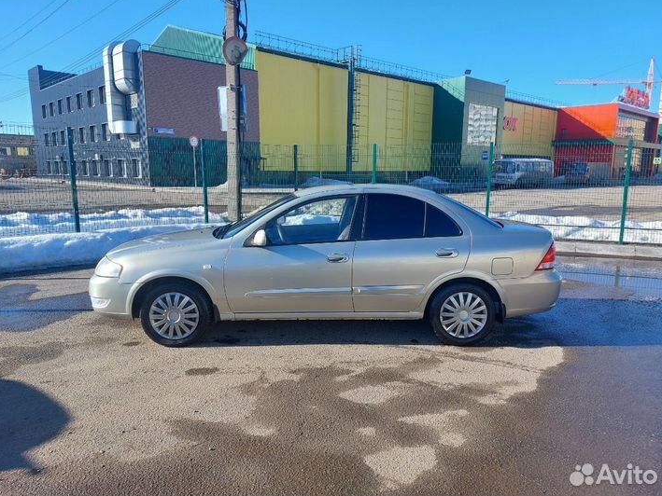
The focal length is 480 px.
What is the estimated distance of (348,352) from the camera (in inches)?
183

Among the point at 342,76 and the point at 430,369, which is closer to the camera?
the point at 430,369

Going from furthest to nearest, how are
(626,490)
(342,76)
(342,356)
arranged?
1. (342,76)
2. (342,356)
3. (626,490)

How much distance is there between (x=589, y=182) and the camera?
16.8 m

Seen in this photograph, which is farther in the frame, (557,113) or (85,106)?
(557,113)

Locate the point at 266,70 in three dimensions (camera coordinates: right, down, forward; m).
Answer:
(-4.77, -13.19, 35.49)

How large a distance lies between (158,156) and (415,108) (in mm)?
32936

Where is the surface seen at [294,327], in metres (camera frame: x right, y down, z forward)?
(-0.40, 0.89, 5.32)

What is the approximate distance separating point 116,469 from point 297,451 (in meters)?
1.08

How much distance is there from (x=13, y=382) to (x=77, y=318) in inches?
68.8

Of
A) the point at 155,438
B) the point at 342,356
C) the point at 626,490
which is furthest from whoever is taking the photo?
the point at 342,356

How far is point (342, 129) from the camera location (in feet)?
132

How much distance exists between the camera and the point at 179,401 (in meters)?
3.67

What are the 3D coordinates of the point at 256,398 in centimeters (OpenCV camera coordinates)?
(-58, 117, 373)

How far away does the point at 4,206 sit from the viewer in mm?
15428

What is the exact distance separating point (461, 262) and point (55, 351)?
13.2 feet

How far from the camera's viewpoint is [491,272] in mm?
4683

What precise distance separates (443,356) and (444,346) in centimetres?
27

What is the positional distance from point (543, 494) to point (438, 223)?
2.66 meters

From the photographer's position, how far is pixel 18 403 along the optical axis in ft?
11.9

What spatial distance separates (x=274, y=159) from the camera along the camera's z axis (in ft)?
107

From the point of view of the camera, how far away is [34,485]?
2.70m
